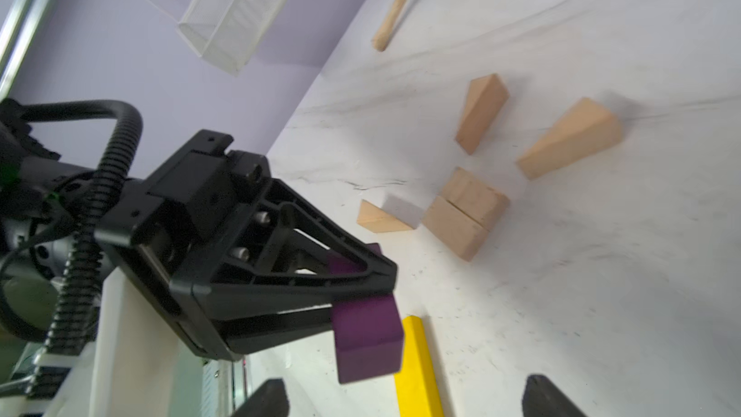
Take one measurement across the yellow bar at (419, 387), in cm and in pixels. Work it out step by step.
Physical size ≈ 3.2 cm
Edge pixels: (396, 393), (436, 384)
Apparent size = √((436 − 396)² + (393 − 384)²) = 41 px
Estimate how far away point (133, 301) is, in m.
0.12
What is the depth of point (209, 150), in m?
0.14
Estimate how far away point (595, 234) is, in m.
0.20
